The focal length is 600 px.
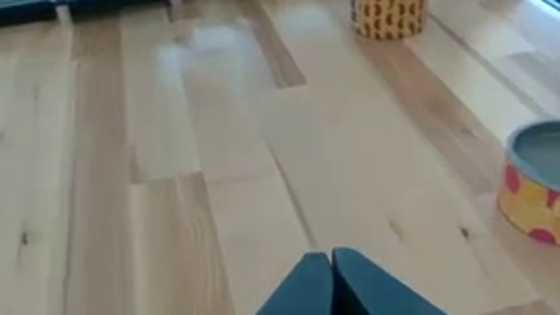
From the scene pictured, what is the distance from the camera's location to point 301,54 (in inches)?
18.55

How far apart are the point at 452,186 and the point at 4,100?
1.084 ft

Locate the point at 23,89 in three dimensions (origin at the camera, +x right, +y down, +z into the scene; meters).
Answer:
(-0.199, -0.053, 0.459)

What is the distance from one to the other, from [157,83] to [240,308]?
23.2cm

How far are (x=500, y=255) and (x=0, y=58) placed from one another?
0.432 m

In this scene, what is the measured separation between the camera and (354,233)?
306mm

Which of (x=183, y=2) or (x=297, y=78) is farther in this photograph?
(x=183, y=2)

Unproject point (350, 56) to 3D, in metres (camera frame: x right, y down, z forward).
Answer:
(0.054, -0.078, 0.462)

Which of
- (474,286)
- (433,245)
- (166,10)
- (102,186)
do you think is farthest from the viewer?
(166,10)

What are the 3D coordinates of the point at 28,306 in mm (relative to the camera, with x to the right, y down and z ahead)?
(-120, 71, 280)

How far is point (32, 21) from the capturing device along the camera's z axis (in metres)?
0.569

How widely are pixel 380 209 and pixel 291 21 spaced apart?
0.257m

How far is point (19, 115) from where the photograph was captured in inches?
16.84

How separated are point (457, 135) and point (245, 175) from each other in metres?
0.133

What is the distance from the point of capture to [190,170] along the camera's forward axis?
35.9 cm

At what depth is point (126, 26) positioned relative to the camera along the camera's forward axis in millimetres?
542

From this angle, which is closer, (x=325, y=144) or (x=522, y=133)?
(x=522, y=133)

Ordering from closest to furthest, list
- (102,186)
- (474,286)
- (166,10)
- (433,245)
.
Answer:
1. (474,286)
2. (433,245)
3. (102,186)
4. (166,10)

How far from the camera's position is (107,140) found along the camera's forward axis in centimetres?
39.2

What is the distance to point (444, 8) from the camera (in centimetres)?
52.4

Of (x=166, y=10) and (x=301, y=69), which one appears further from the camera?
(x=166, y=10)

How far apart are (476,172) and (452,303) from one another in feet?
0.322

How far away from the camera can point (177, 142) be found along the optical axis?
1.260ft
